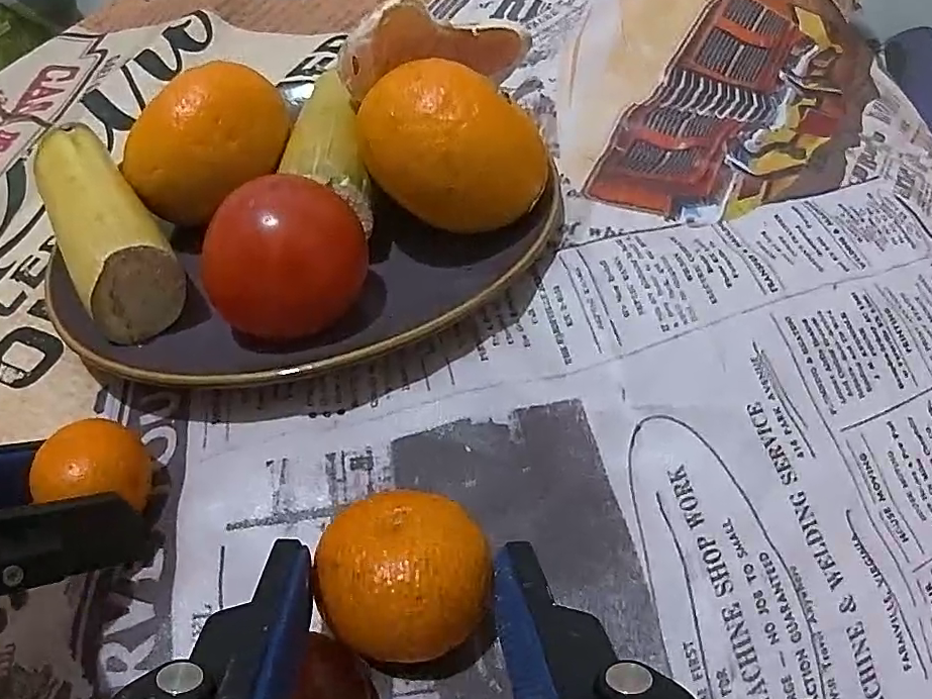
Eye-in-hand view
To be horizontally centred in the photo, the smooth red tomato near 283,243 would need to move right.
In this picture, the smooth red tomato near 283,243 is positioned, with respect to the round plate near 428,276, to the left.
